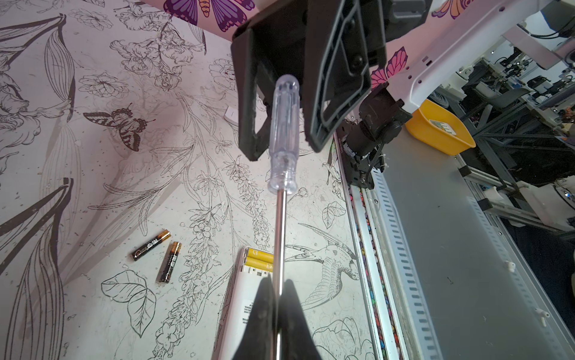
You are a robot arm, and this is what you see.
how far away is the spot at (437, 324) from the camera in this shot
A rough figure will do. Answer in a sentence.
Seen from the camera, the spot at (437, 324) lies at a depth of 343 mm.
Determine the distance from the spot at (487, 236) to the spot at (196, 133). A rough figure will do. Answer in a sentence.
The straight-line distance between the spot at (487, 236) and the spot at (196, 133) is 763 mm.
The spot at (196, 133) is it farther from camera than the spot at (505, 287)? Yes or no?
No.
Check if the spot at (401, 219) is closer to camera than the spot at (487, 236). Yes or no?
Yes.
